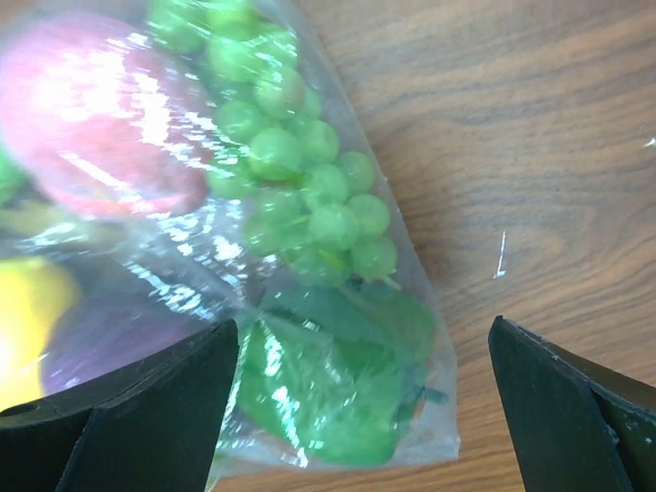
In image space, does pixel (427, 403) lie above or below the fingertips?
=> In the shot, pixel (427, 403) is below the fingertips.
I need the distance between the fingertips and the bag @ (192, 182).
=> 3.0 inches in a straight line.
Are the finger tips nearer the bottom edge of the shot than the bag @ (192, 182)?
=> Yes.
